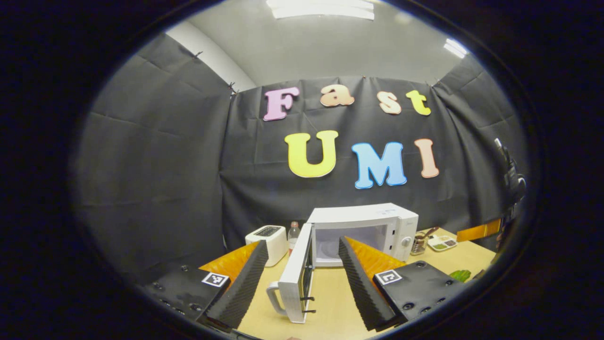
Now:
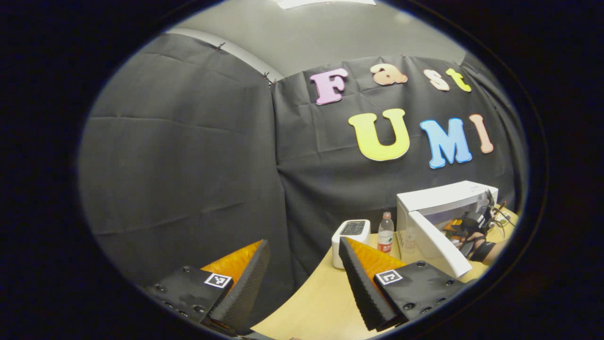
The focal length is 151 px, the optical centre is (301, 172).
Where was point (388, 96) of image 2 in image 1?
[328, 118]
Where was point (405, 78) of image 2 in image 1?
[351, 100]
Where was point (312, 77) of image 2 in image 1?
[267, 93]
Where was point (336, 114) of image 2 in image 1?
[277, 130]
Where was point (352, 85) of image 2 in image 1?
[299, 104]
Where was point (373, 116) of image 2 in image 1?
[308, 136]
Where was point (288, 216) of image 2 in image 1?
[224, 217]
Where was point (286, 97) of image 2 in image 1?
[240, 109]
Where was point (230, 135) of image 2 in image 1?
[183, 141]
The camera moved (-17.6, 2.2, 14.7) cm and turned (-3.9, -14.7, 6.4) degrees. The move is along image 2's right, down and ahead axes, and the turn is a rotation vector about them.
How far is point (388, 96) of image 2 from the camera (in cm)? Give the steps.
In image 1: (328, 118)
Lens distortion: too large to triangulate
Estimated depth ≈ 74.0 cm
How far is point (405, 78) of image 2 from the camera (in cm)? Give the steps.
In image 1: (351, 100)
Lens distortion: too large to triangulate
Estimated depth ≈ 66.4 cm
